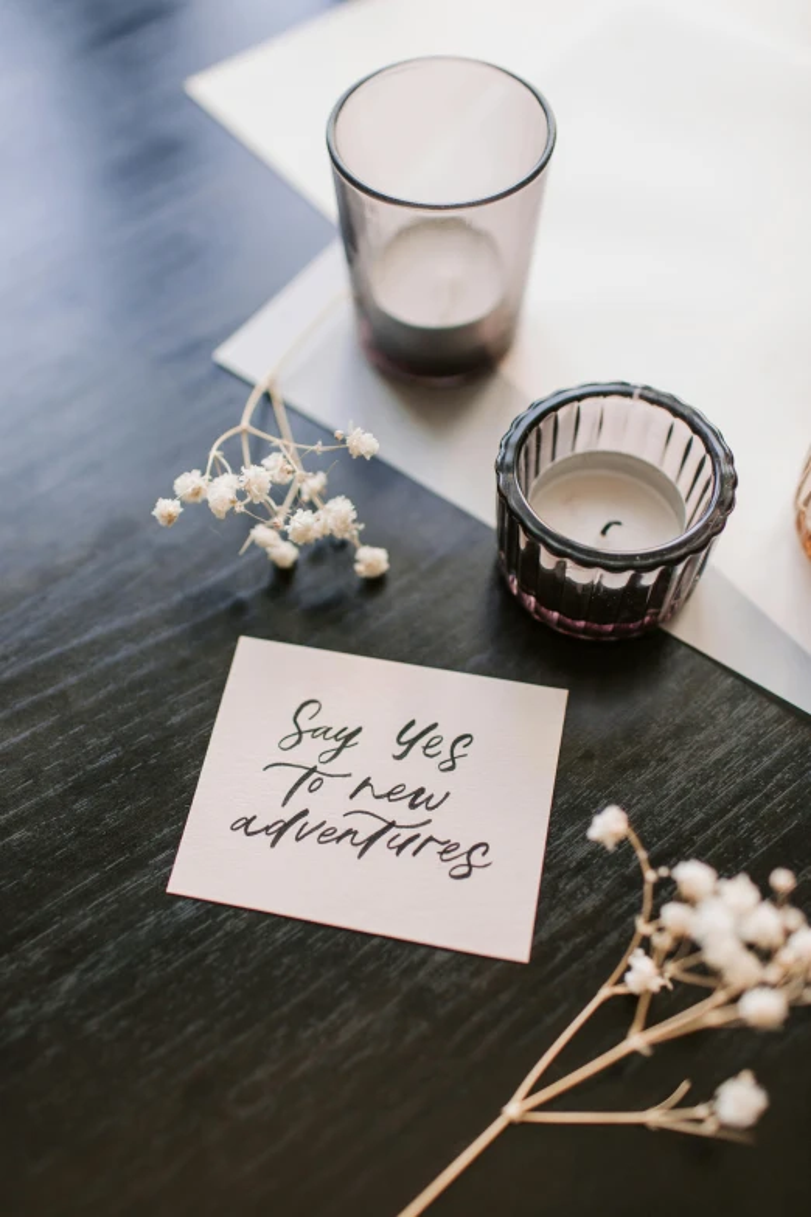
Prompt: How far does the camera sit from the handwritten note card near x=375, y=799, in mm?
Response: Approx. 414 millimetres

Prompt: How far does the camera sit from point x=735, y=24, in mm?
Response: Approx. 515 millimetres

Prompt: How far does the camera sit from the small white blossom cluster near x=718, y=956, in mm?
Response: Approx. 341 millimetres

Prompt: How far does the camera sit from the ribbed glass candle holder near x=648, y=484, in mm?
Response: Approx. 428 millimetres

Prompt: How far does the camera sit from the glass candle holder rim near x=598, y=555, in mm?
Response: Approx. 389 millimetres

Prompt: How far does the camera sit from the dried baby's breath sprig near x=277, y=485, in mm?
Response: Approx. 462 millimetres

